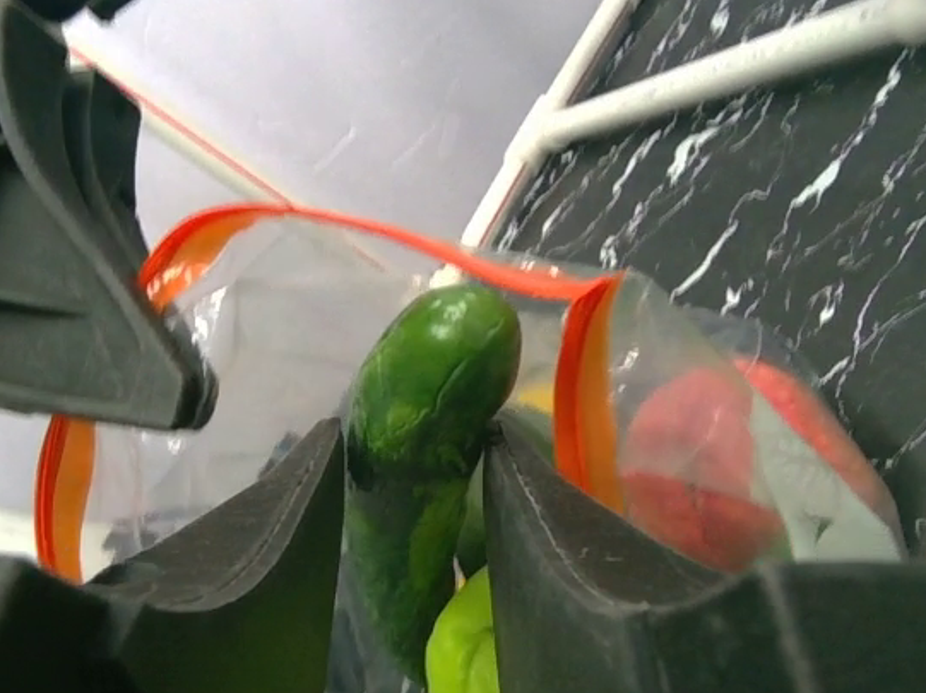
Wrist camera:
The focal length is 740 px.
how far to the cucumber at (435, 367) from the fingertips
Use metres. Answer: 0.035 m
